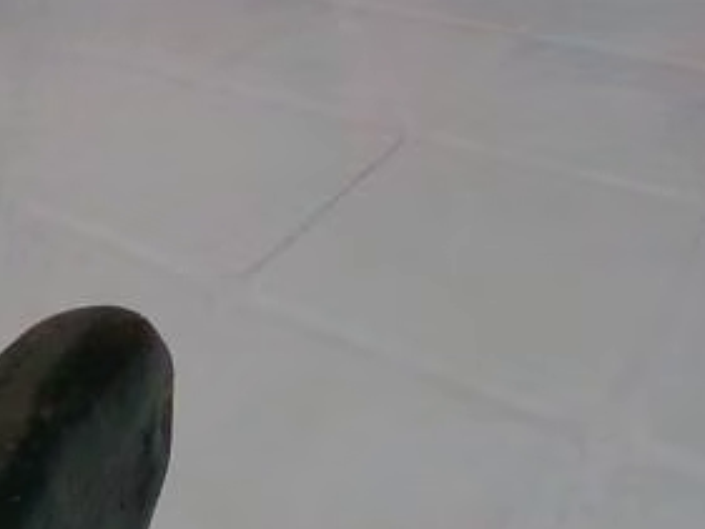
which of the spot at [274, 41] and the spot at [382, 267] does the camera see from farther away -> the spot at [274, 41]
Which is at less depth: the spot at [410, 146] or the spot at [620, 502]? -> the spot at [620, 502]
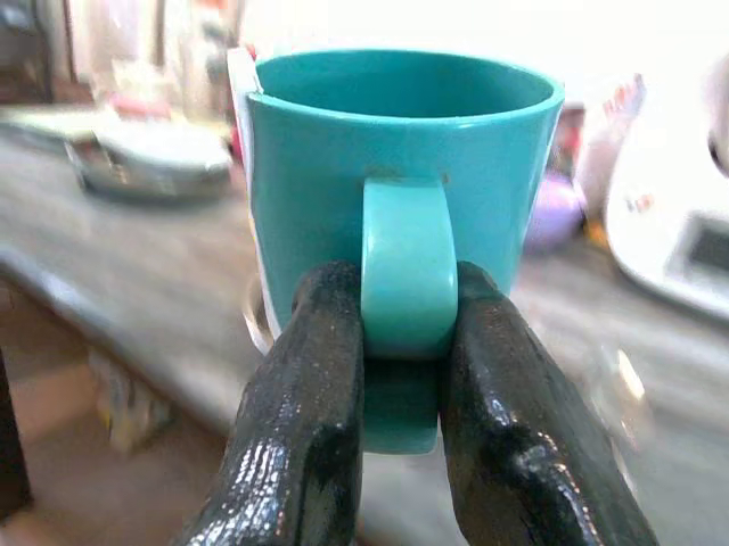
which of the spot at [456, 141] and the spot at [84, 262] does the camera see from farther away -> the spot at [84, 262]
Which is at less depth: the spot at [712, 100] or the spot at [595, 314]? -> the spot at [595, 314]
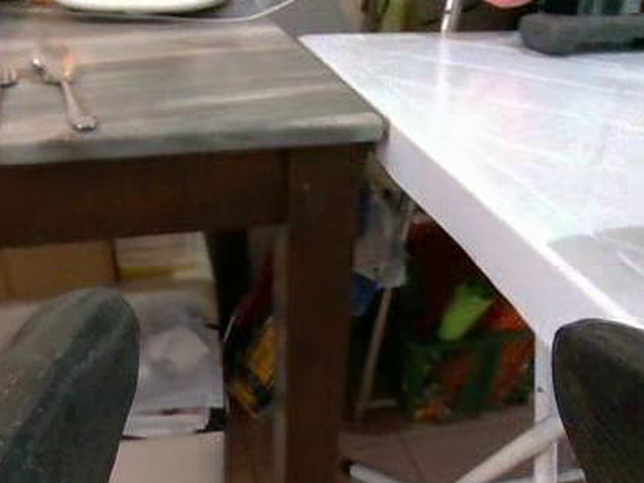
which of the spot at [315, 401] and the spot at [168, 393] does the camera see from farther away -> the spot at [168, 393]
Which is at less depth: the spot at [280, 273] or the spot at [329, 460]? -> the spot at [280, 273]
